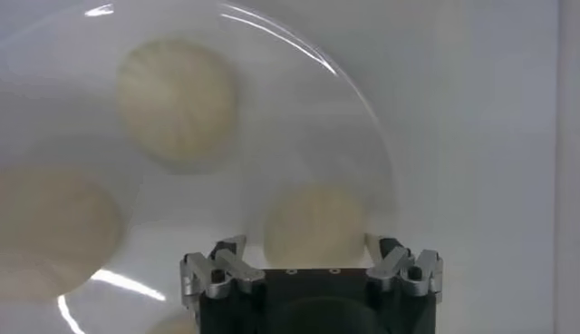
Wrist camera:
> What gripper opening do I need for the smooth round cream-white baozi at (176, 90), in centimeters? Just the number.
8.0
